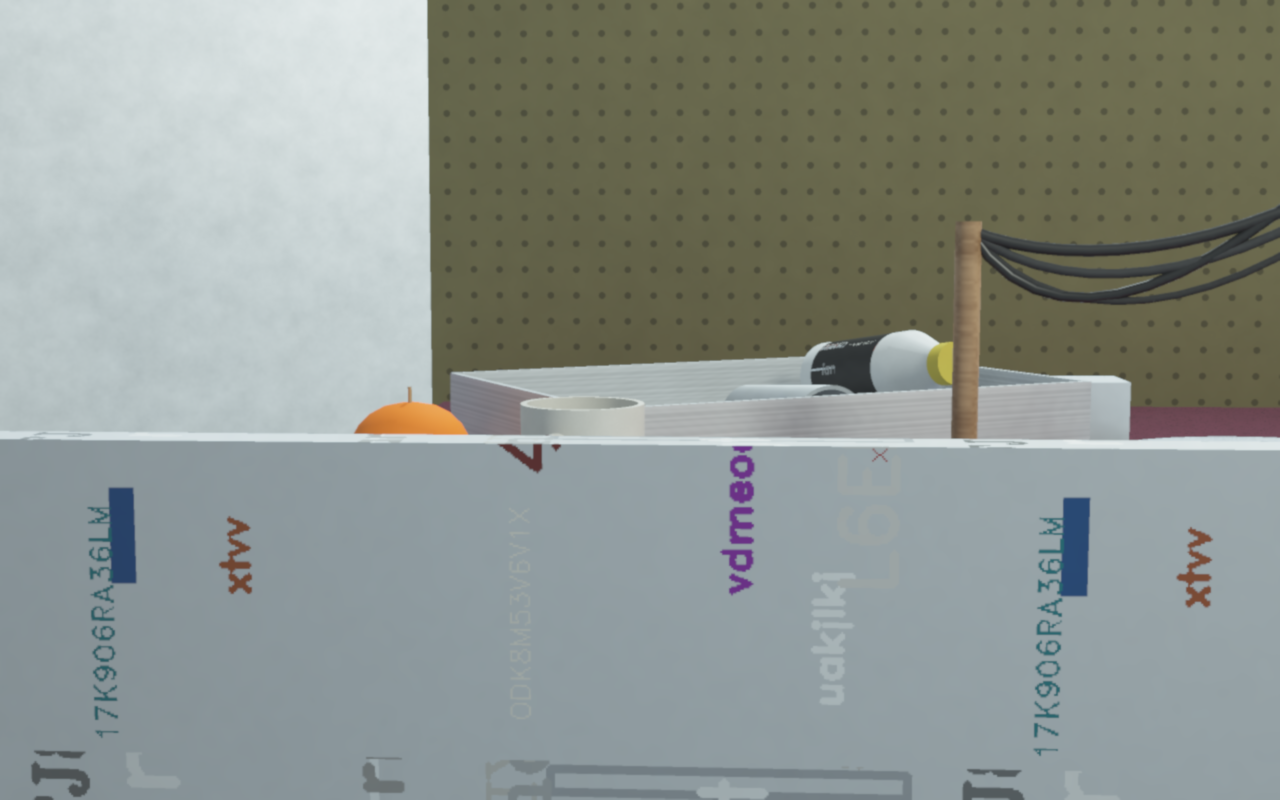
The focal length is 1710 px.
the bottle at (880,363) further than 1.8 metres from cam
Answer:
No
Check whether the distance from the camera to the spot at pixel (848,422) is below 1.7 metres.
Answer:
Yes
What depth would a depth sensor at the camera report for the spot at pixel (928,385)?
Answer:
1.21 metres
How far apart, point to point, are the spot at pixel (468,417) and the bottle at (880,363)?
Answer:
0.30 metres
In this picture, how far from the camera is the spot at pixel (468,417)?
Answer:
1.23 metres
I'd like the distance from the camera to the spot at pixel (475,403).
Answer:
1.22 metres
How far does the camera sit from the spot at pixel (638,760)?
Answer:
0.57 metres
